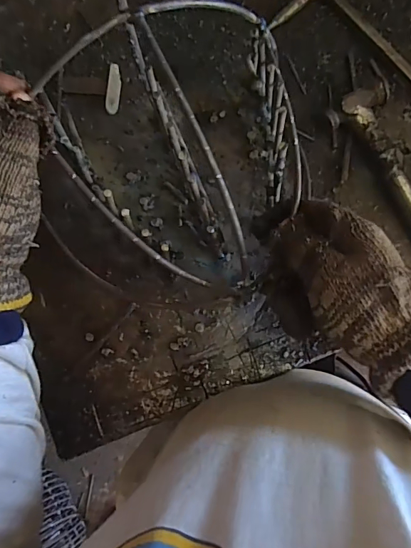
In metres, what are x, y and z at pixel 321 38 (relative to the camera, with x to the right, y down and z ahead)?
(0.112, -0.228, 0.415)

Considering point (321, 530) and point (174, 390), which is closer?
point (321, 530)

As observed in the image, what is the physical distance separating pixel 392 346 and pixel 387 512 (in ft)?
0.298

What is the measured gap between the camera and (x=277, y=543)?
0.682 ft

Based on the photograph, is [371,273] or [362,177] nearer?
[371,273]

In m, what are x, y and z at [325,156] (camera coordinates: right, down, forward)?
(0.115, -0.112, 0.409)

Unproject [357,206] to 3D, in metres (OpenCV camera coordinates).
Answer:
(0.143, -0.064, 0.404)

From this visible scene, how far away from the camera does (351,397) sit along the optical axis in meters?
0.334

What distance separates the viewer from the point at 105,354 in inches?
15.31

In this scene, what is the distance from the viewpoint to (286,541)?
0.210 metres

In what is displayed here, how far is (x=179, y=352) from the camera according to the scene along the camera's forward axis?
15.40 inches

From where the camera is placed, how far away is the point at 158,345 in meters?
0.392

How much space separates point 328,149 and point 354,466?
281 mm

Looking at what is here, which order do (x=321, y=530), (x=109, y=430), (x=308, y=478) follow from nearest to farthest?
1. (x=321, y=530)
2. (x=308, y=478)
3. (x=109, y=430)

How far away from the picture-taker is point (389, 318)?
26.3 centimetres

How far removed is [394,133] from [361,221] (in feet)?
0.546

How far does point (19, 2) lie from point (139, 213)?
25.2 cm

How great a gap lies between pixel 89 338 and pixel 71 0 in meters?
0.339

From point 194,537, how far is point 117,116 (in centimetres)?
36.0

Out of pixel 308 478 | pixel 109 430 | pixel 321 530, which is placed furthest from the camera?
pixel 109 430

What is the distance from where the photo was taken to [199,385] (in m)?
0.388

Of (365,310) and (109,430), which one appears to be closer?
(365,310)

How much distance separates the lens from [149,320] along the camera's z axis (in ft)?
1.296
